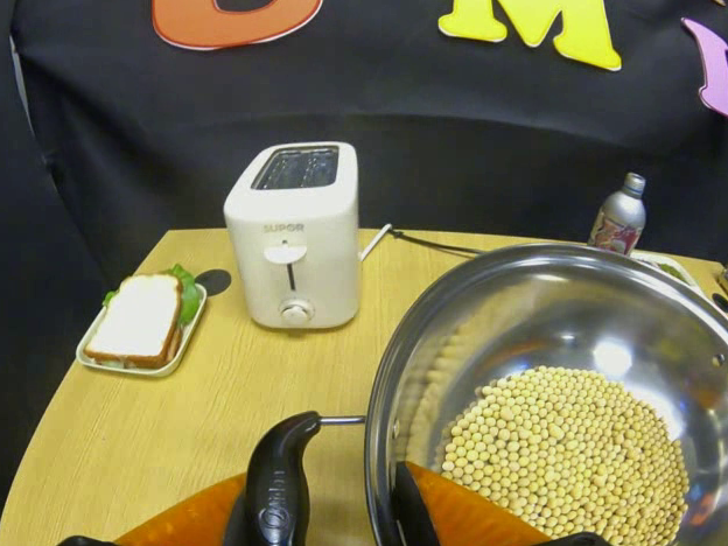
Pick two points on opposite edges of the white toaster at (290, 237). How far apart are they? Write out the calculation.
Actual span ≈ 11.0 cm
Edge pixels: (230, 240), (357, 234)
Span in the image = √((357 - 230)² + (240 - 234)²) = 127 px
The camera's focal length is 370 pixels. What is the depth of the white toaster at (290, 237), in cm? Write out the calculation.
Depth = focal length · actual span / span in the image = 370 · 11.0 / 127 = 32.0 cm
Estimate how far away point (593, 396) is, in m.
0.197
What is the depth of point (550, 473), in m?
0.168
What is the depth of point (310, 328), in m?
0.394
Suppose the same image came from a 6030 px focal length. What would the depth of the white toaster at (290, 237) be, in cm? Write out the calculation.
Depth = focal length · actual span / span in the image = 6030 · 11.0 / 127 = 522.3 cm
